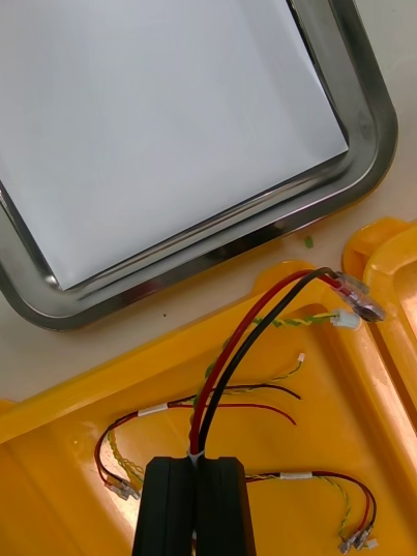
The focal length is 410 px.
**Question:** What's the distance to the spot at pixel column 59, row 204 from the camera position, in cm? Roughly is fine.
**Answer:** 27

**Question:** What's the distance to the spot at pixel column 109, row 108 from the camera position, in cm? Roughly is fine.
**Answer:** 25

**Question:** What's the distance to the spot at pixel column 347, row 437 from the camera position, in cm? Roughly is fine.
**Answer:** 30

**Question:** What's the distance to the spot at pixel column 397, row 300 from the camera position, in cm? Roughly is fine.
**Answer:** 21

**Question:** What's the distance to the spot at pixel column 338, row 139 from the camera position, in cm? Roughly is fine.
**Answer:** 25

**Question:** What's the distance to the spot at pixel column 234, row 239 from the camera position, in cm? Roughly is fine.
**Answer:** 24

